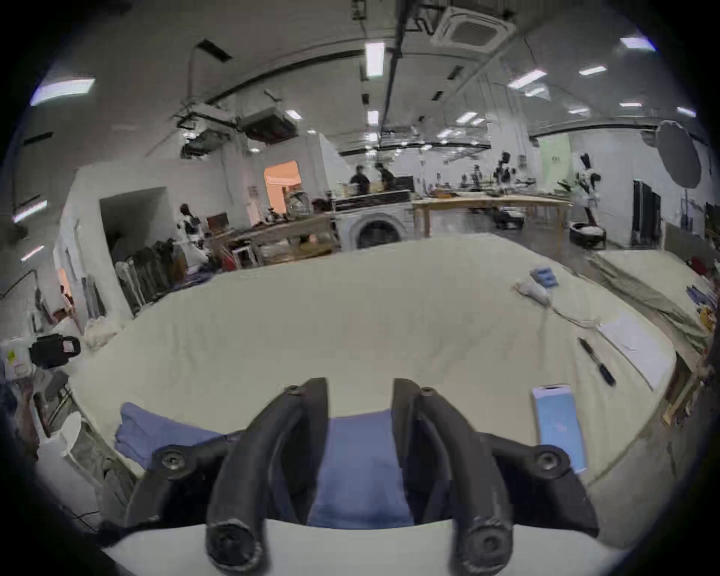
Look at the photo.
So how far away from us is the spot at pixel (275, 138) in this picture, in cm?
497.8
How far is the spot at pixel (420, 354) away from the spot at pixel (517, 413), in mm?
207
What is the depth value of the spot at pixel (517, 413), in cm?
21.6
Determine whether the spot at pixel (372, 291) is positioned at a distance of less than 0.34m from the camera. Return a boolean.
false
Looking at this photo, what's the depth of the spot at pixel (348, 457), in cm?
22.7
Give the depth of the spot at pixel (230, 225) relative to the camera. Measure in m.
5.528
